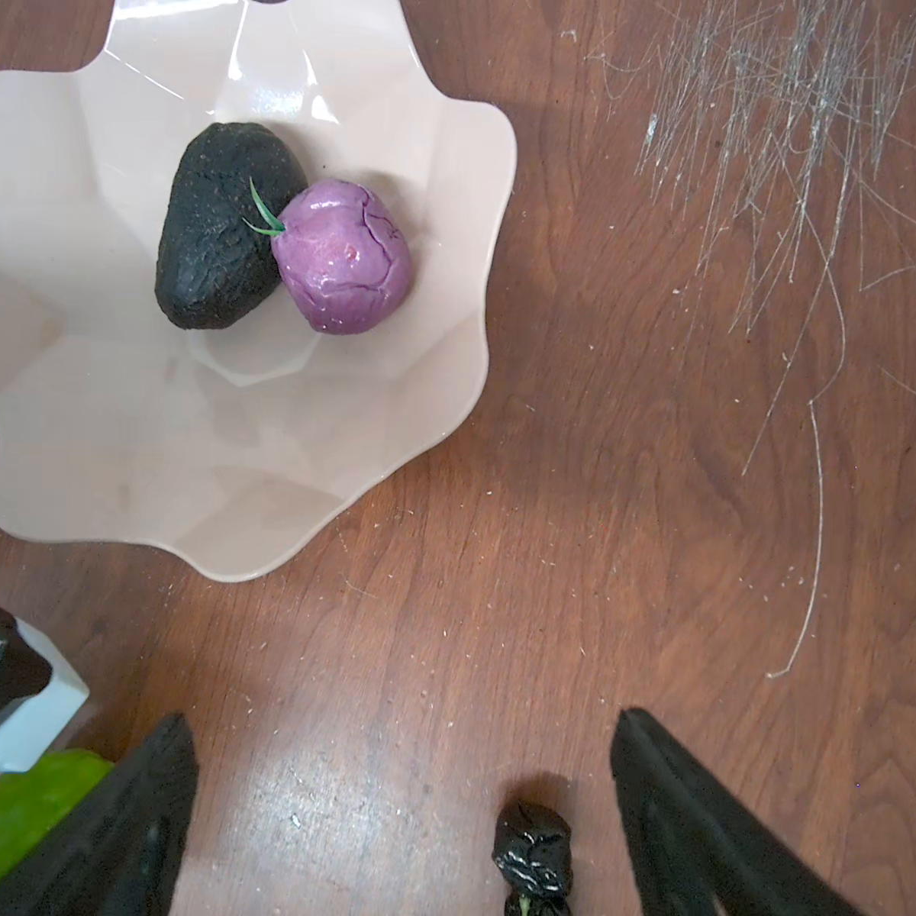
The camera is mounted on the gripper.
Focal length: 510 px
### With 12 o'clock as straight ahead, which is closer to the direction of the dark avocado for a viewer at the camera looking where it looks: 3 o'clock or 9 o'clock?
9 o'clock

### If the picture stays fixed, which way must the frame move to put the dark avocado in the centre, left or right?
left

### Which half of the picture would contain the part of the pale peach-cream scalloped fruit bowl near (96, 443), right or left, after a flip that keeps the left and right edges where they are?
left

